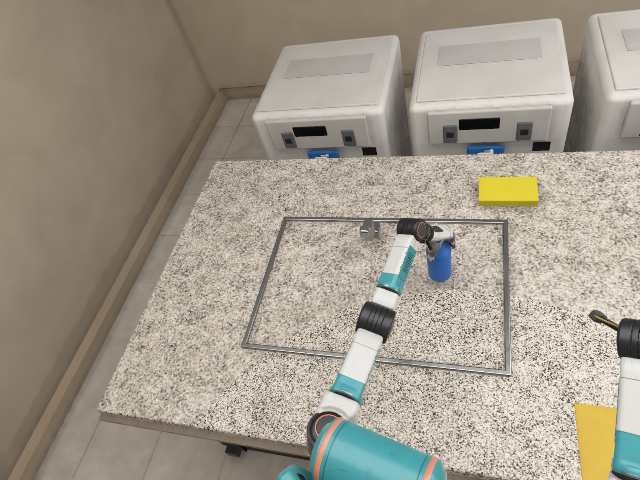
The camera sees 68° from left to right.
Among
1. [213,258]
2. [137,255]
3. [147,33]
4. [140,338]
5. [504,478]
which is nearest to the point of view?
[504,478]

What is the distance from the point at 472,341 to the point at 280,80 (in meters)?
1.85

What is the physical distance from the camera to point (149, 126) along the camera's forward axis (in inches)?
147.69

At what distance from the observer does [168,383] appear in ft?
5.79

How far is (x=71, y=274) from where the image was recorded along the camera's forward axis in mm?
3061

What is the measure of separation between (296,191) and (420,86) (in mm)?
840

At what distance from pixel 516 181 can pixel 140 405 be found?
1.68m

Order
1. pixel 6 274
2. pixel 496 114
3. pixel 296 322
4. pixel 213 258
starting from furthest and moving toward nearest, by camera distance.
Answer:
pixel 6 274 > pixel 496 114 > pixel 213 258 > pixel 296 322

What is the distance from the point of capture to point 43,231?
9.360ft

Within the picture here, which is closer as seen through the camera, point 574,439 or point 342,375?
point 342,375

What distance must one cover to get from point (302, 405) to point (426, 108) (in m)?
1.51

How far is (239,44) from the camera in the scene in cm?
410.2

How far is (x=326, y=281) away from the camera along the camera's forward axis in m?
1.89

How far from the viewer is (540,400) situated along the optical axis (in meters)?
1.44

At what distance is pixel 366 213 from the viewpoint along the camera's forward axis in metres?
2.06

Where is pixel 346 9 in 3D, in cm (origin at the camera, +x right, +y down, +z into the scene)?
(20.3, -176.5, 366.0)

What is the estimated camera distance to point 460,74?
2395 millimetres

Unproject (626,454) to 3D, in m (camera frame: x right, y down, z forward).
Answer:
(0.482, 0.338, 0.752)

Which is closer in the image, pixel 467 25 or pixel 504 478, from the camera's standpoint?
pixel 504 478

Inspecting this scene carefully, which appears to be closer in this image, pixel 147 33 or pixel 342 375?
pixel 342 375

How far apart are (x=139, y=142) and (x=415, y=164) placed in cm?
236.7

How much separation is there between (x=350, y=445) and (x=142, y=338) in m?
1.29

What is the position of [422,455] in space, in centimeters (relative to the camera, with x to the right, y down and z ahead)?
(18.5, 38.8, 86.0)
